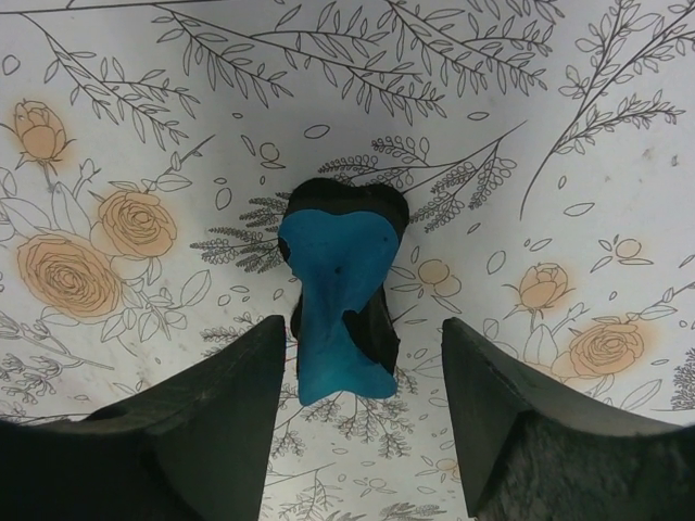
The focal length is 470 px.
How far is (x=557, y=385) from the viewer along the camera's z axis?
3.48 inches

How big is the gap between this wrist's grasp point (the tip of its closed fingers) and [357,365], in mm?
14

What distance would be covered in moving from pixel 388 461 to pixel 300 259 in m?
0.129

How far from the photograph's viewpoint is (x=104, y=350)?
0.651 feet

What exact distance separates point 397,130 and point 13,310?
16.8cm

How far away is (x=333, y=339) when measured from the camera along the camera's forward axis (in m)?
0.147

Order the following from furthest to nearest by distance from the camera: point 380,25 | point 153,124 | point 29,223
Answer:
point 29,223 → point 153,124 → point 380,25

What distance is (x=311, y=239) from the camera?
134 mm

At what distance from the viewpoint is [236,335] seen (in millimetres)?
187

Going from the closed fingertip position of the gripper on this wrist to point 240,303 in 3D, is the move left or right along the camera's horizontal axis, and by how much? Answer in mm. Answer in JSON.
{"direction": "left", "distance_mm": 45}

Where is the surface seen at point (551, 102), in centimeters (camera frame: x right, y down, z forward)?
(5.7, -4.4, 13.0)

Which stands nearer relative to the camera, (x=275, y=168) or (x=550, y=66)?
(x=550, y=66)

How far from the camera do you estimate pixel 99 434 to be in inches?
1.80

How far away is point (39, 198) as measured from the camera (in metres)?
0.163

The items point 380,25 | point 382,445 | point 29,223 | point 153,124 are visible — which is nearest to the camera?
point 380,25

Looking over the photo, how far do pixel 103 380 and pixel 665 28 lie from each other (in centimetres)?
23.7

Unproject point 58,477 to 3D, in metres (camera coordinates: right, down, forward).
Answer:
(-0.027, 0.021, 0.045)

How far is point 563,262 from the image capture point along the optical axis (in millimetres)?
155

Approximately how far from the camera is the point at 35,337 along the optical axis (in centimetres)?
19.8

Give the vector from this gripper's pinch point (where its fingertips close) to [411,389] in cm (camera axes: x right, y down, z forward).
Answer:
(2.2, 3.4, 4.4)

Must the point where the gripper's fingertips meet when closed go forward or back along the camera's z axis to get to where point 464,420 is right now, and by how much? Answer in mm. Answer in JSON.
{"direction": "back", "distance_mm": 39}

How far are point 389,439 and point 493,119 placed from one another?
0.476 ft

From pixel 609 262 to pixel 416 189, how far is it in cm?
7.0

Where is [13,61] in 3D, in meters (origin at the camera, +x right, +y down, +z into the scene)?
(-0.097, -0.058, 0.140)

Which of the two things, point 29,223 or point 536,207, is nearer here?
point 536,207

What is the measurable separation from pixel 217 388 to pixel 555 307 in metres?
0.125

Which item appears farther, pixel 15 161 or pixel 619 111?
pixel 15 161
